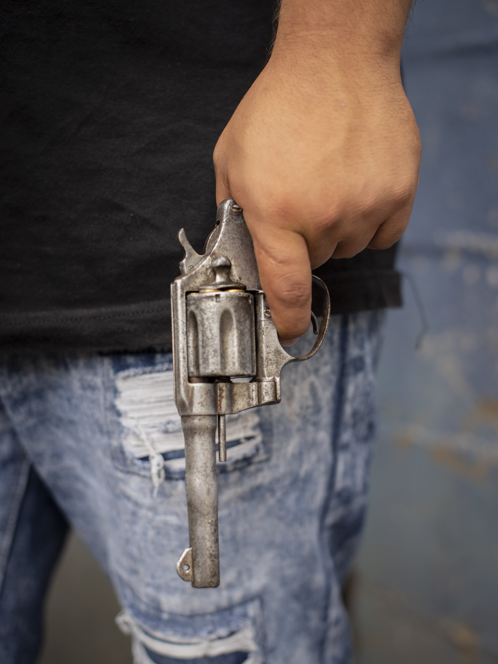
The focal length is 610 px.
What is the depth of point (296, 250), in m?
0.30
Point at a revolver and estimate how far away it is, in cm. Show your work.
Location: (219, 358)
Edges: (198, 586), (232, 198)
Apparent size = sqrt((232 - 198)^2 + (586 - 198)^2) = 389 px
Physical size ≈ 21.5 cm
Distance from the camera = focal length * physical size / apparent size = 610 * 21.5 / 389 = 33.7 cm
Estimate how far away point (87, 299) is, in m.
0.36
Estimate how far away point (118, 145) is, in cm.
34.1
